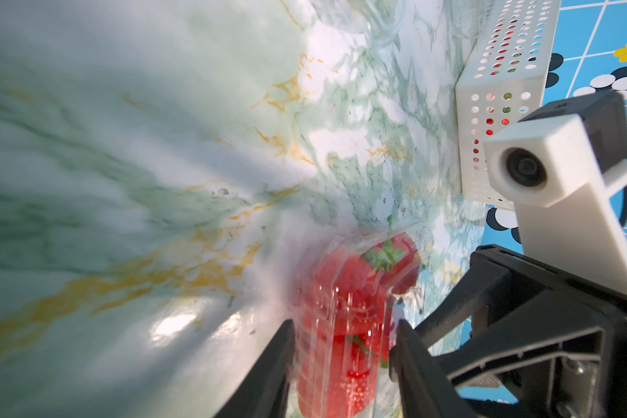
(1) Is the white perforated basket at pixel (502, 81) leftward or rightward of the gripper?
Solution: Right
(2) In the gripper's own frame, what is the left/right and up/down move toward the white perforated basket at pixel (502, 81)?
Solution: Right by 6.4 inches, up by 3.1 inches
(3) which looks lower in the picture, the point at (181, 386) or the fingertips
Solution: The point at (181, 386)
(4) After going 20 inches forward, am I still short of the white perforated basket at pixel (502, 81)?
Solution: No
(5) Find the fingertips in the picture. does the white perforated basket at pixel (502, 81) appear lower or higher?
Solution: Higher
